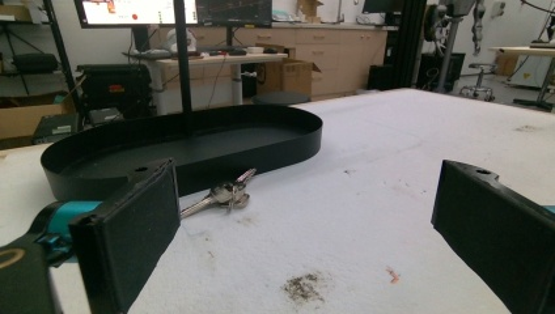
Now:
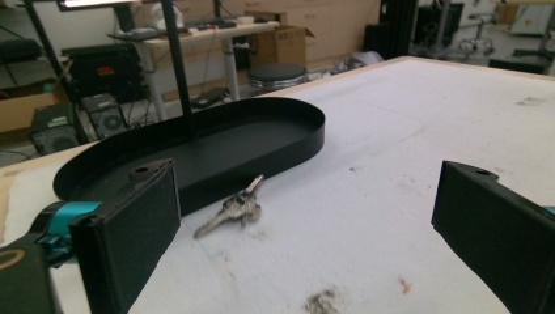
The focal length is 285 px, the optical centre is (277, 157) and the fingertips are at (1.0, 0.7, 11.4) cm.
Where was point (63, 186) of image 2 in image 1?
[52, 165]
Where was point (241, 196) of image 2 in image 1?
[230, 184]
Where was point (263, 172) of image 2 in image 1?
[256, 166]
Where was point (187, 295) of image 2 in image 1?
[161, 268]
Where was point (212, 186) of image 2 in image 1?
[202, 172]
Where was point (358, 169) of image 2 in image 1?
[352, 172]
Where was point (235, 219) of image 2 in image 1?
[221, 203]
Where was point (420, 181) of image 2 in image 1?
[415, 185]
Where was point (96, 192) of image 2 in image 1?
[84, 172]
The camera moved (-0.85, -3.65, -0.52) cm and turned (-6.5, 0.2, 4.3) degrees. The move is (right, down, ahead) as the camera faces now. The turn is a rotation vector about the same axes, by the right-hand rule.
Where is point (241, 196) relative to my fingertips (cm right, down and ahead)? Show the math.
In image 1: (230, 184)
Lens distortion: small
With the camera's turn undone = (230, 184) rotated by (6.5, -0.2, -4.3) degrees = (230, 155)
Shift in y = 155 - 196 = -41 px
Pixels from centre = 155 - 157 = -2 px
Depth = (focal length * move down - pixels from centre * move ahead) / shift = (285 * (-3.65) - (-2) * (-0.52)) / (-41) = (-1040.25 - 1.04) / (-41) = -1041.29 / (-41) = 25.4 cm
Right of the camera = (x - centre x) * depth / focal length = (241 - 277) * 25.4 / 285 = -3.2 cm
Down from the camera = (y - centre y) * depth / focal length = (196 - 157) * 25.4 / 285 = 3.5 cm
Offset = (right, down, depth) - fingertips = (-3.2, 3.5, 25.4) - (1.0, 0.7, 11.4) = (-4.2, 2.8, 14.0) cm
Is that point where the fingertips would close? no
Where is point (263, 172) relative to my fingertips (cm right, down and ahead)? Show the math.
In image 1: (256, 166)
Lens distortion: small
With the camera's turn undone = (256, 166) rotated by (6.5, -0.2, -4.3) degrees = (254, 135)
Shift in y = 135 - 172 = -37 px
Pixels from centre = 135 - 157 = -22 px
Depth = (focal length * move down - pixels from centre * move ahead) / shift = (285 * (-3.65) - (-22) * (-0.52)) / (-37) = (-1040.25 - 11.44) / (-37) = -1051.69 / (-37) = 28.4 cm
Right of the camera = (x - centre x) * depth / focal length = (263 - 277) * 28.4 / 285 = -1.4 cm
Down from the camera = (y - centre y) * depth / focal length = (172 - 157) * 28.4 / 285 = 1.5 cm
Offset = (right, down, depth) - fingertips = (-1.4, 1.5, 28.4) - (1.0, 0.7, 11.4) = (-2.4, 0.8, 17.0) cm
Is that point where the fingertips would close? no
